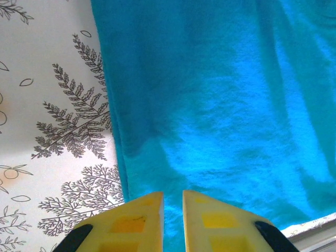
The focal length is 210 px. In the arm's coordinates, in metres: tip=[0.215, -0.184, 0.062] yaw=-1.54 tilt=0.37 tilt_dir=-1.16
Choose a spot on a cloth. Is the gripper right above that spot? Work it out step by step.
Cloth: at (220, 105)
Spot straight below the gripper: (151, 161)
Gap right in the picture ≈ 0.045 m
Gap up in the picture ≈ 0.034 m
Picture right, in the arm's axes = (cos(yaw), sin(yaw)) = (cos(-1.54), sin(-1.54)) = (0.031, -1.000)
Picture up, in the arm's axes = (-sin(yaw), cos(yaw)) = (1.000, 0.031)
Move = gap right * picture right + gap up * picture up = 0.045 * (0.031, -1.000) + 0.034 * (1.000, 0.031) = (0.035, -0.044) m
Goal = tip + move = (0.215, -0.184) + (0.035, -0.044) = (0.250, -0.228) m
Distance to move = sqrt(0.035^2 + (-0.044)^2) = 0.056 m
Lined up (within 0.02 m)? 0.056 >= 0.02, so no
